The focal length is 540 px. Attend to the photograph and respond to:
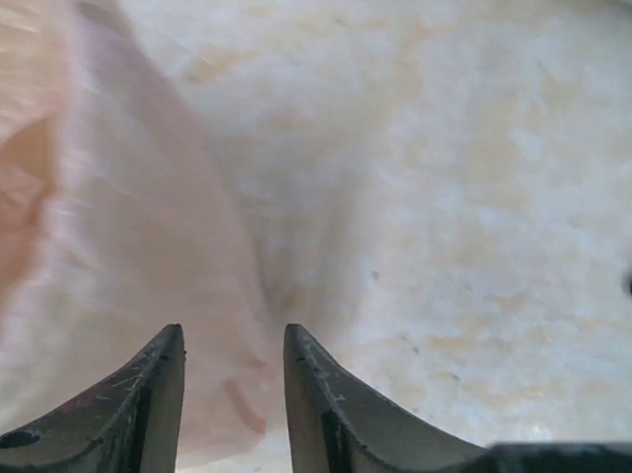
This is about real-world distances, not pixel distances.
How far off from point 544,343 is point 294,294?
16.1 cm

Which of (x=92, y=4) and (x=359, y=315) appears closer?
(x=92, y=4)

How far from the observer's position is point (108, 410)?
0.080m

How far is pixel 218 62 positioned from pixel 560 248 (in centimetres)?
29.1

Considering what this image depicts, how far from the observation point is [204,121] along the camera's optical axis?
42.8 cm

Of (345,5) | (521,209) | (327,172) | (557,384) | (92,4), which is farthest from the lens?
(345,5)

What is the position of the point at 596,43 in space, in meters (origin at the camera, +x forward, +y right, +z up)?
(0.391, 0.187, 0.130)

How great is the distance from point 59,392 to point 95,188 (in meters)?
0.059

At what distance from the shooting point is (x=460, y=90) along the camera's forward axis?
15.69 inches

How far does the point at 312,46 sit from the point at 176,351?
0.352 m

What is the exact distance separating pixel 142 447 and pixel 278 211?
317mm

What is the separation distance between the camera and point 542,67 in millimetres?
393

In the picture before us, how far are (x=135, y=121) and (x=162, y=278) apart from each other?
0.051 m

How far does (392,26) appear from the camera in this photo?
0.421 metres

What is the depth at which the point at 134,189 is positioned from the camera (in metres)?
0.156

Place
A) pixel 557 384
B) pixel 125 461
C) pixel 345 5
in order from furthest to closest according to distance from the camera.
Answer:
pixel 345 5 > pixel 557 384 > pixel 125 461

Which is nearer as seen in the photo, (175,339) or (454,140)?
(175,339)

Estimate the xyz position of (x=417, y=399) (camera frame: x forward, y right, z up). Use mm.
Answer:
(349, 64, -105)

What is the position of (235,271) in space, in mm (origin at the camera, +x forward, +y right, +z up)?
(219, -34, -14)

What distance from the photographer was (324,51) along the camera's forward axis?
0.426 m

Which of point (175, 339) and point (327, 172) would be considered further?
point (327, 172)

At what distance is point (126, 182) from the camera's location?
153mm

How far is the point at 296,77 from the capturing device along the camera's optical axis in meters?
0.424
